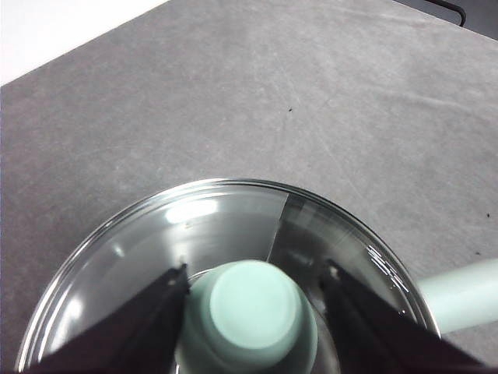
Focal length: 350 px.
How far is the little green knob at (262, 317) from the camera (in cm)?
11.2
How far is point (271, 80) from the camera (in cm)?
46.8
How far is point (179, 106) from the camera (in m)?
0.422
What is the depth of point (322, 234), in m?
0.180
